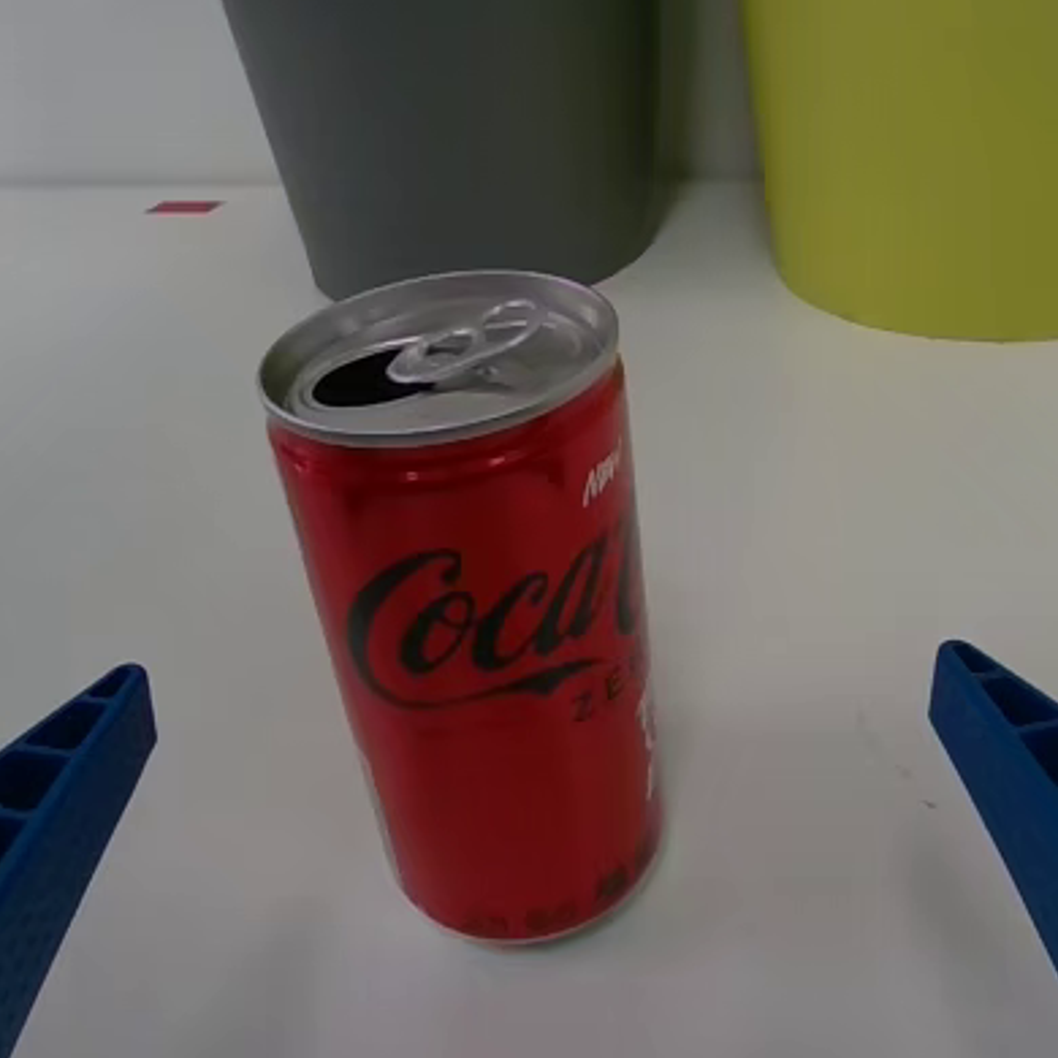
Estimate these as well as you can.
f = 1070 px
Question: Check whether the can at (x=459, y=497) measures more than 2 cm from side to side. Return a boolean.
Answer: True

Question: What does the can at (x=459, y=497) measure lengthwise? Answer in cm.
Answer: 10.8 cm

